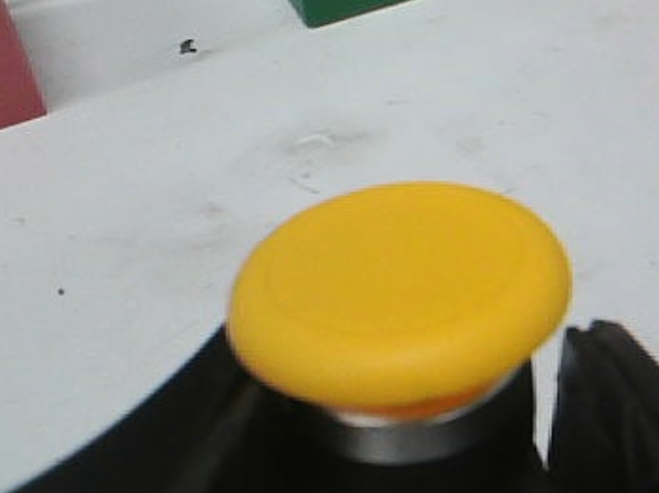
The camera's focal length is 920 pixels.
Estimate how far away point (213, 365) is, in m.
0.098
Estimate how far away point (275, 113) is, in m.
0.318
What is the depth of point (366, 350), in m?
0.091
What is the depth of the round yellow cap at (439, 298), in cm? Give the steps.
Physical span ≈ 3.6 cm
Edge pixels: (232, 298), (567, 298)
Apparent span = 567 - 232 = 335 px
Depth = focal length × physical span / apparent span = 920 × 3.6 / 335 = 9.9 cm
